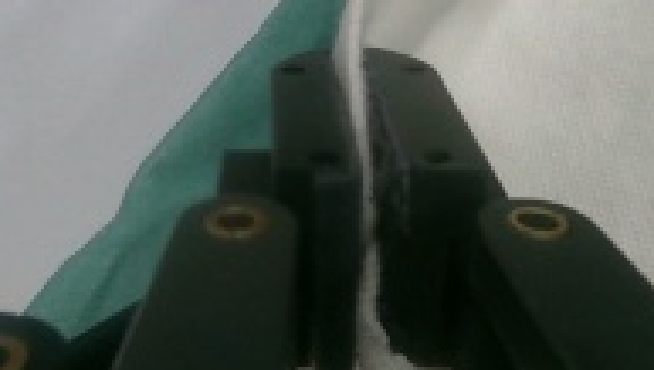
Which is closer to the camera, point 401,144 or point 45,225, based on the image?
point 401,144

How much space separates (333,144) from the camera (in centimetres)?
9.1

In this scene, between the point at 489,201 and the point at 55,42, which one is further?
the point at 55,42

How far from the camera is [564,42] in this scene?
163mm

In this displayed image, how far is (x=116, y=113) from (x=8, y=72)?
0.103 feet

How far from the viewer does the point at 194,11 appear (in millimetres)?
207

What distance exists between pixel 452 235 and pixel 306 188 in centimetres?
1.8

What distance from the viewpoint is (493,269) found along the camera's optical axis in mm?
75

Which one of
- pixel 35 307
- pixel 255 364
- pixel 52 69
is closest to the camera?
pixel 255 364

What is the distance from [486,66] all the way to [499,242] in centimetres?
9.4

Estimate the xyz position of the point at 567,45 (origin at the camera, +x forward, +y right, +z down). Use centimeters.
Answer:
(16.3, 5.2, -3.0)

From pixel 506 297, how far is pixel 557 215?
0.015 m

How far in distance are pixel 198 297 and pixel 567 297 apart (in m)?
0.034

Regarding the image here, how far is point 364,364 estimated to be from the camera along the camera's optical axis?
0.092 metres

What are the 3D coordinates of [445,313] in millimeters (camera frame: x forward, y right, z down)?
(89, 14, 15)

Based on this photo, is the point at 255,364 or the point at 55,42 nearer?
the point at 255,364

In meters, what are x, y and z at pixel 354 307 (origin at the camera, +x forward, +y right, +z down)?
(0.089, 0.003, 0.015)

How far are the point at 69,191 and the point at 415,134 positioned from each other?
0.115 m

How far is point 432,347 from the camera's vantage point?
0.296ft

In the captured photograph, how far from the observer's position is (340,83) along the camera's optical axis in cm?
11.0

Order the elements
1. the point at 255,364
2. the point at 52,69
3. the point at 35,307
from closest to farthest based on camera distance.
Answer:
the point at 255,364 → the point at 35,307 → the point at 52,69

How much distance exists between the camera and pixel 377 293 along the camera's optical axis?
9.1 cm

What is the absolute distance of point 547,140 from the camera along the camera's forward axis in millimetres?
156
